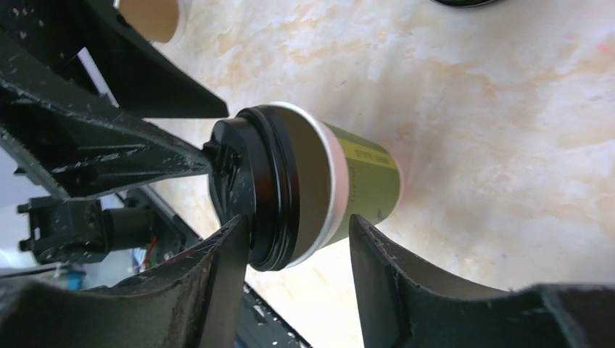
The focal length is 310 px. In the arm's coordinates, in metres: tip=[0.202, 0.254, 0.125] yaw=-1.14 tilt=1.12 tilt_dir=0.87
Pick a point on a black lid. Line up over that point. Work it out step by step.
Black lid: pixel (252, 179)
Where the gripper would land: (299, 219)
Offset right in the image ≈ -0.006 m
Offset up in the image ≈ 0.017 m
Image right, in the arm's axes = (cos(yaw), sin(yaw)) = (cos(-1.14), sin(-1.14)) = (0.418, -0.909)
Image up, in the arm's axes = (-sin(yaw), cos(yaw)) = (0.909, 0.418)
Move = offset right · image right + offset up · image up = -0.006 · (0.418, -0.909) + 0.017 · (0.909, 0.418) = (0.013, 0.013) m
Goal = tip + move = (0.202, 0.254) + (0.013, 0.013) = (0.215, 0.267) m
Length of the move = √(0.013² + 0.013²) = 0.018 m
Lined up already (within 0.02 m)? 0.018 < 0.02, so yes
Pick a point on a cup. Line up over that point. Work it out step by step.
Cup: pixel (351, 183)
Where the gripper would land: (299, 219)
Offset right in the image ≈ 0.014 m
Offset up in the image ≈ 0.018 m
Image right, in the arm's axes = (cos(yaw), sin(yaw)) = (cos(-1.14), sin(-1.14)) = (0.418, -0.909)
Image up, in the arm's axes = (-sin(yaw), cos(yaw)) = (0.909, 0.418)
Move = offset right · image right + offset up · image up = 0.014 · (0.418, -0.909) + 0.018 · (0.909, 0.418) = (0.022, -0.005) m
Goal = tip + move = (0.202, 0.254) + (0.022, -0.005) = (0.224, 0.249) m
Length of the move = √(0.022² + (-0.005)²) = 0.023 m
Lined up already (within 0.02 m)? 0.023 ≥ 0.02, so no
